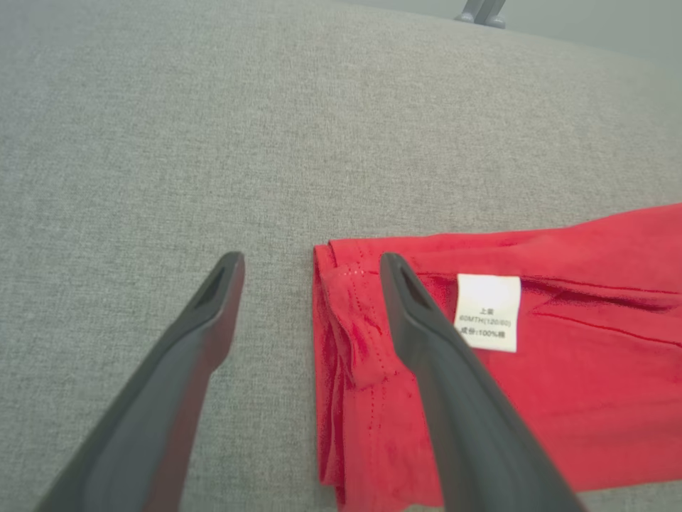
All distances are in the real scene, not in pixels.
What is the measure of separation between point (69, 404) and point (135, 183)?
0.11m

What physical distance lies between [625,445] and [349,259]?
0.488ft

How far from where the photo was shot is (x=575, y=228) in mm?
185

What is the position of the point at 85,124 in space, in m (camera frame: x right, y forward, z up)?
(-0.152, 0.187, 0.079)

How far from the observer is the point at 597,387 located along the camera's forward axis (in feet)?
0.57

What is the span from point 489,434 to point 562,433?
0.13 meters

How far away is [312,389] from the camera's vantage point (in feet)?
0.50

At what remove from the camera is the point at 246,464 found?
13.8 centimetres

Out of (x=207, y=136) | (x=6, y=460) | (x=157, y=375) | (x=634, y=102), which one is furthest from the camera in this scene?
(x=634, y=102)

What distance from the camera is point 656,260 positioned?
0.606 ft

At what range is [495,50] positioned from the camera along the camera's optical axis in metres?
0.31

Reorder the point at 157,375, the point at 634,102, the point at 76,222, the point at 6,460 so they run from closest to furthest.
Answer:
the point at 157,375
the point at 6,460
the point at 76,222
the point at 634,102

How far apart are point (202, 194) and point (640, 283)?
8.83 inches

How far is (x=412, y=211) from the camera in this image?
203 millimetres

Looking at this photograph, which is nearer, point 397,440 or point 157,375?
point 157,375

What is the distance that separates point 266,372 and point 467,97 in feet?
0.78

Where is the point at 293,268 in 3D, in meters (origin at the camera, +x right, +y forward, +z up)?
(-0.024, 0.173, -0.006)

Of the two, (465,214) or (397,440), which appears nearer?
(397,440)

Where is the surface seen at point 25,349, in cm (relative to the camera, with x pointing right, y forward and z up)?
(-13.6, 13.3, -4.1)

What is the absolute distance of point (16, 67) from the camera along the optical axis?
0.20 m

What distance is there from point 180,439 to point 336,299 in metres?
0.09

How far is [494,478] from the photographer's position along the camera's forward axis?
0.06 metres

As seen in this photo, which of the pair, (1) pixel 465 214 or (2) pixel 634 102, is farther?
(2) pixel 634 102
